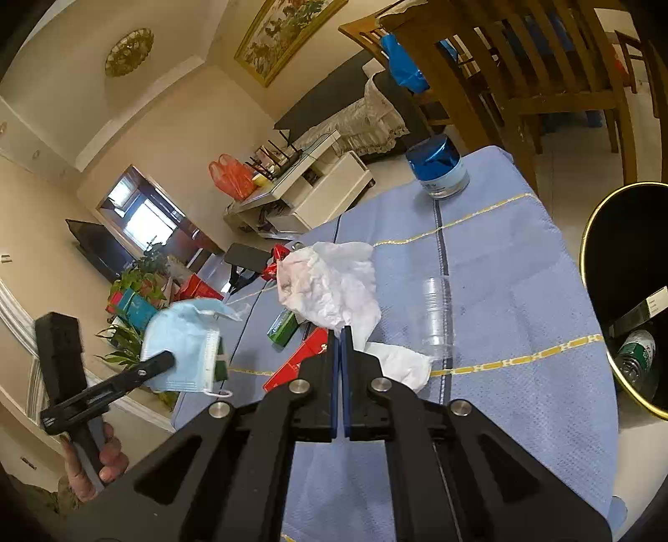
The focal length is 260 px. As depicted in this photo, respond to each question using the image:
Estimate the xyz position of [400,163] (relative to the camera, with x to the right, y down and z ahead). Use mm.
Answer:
(413, -684, 1538)

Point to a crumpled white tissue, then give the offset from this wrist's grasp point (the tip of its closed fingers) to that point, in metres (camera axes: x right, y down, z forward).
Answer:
(330, 284), offset (-0.005, -0.027, 0.024)

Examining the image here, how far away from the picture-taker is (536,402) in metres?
0.101

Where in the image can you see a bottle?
[637,354]

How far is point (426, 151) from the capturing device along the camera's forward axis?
0.266m

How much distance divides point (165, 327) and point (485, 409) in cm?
30.3

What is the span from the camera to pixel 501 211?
21.4 cm

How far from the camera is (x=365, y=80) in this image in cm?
178.5

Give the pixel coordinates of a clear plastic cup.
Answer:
(436, 316)

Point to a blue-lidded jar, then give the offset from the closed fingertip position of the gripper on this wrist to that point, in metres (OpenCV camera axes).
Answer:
[439,166], offset (0.115, -0.151, 0.129)

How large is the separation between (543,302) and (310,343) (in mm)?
209

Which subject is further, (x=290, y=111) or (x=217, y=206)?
(x=217, y=206)

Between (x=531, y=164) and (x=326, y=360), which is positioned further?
(x=531, y=164)

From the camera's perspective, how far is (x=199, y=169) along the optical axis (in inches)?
113.52

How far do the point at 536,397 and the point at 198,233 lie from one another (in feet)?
12.215

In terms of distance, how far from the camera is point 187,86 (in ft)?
8.252

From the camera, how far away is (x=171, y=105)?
2.463 metres

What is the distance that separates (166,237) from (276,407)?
12.444 feet

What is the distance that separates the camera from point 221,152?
3007 millimetres

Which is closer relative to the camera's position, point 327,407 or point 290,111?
point 327,407

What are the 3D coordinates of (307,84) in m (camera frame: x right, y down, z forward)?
(-0.344, -2.152, 2.422)
